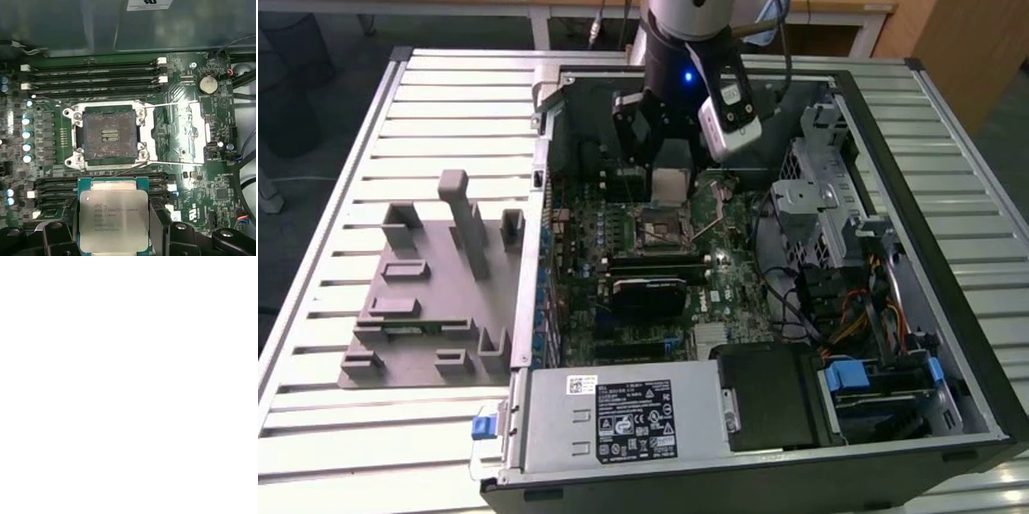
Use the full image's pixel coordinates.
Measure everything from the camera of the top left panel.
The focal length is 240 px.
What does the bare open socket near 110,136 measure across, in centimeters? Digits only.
8.7

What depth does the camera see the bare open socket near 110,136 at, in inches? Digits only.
10.5

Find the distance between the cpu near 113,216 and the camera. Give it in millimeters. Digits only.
149

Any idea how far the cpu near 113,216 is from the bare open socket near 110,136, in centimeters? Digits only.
12.5

